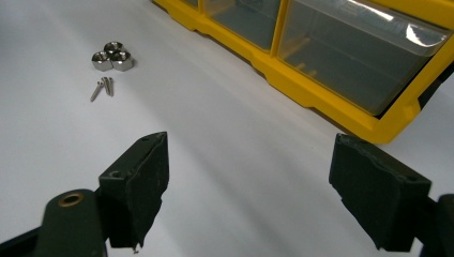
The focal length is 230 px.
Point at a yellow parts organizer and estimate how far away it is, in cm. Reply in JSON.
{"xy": [354, 56], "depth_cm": 18.8}
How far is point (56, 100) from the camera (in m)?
0.24
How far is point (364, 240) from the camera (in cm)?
16.0
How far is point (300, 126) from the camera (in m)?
0.22
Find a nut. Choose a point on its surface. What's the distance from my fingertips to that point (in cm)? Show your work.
Where the fingertips would meet: pixel (245, 142), depth ≈ 11.2 cm
Nut: pixel (122, 59), depth ≈ 25.9 cm
Ahead = object depth - fingertip depth = 25.9 - 11.2 = 14.7 cm
Right of the fingertips ≈ -12.6 cm
Down from the fingertips ≈ -8.4 cm
Total distance = √(ahead² + right² + down²) = √(14.7² + (-12.6)² + (-8.4)²) = 21.1 cm
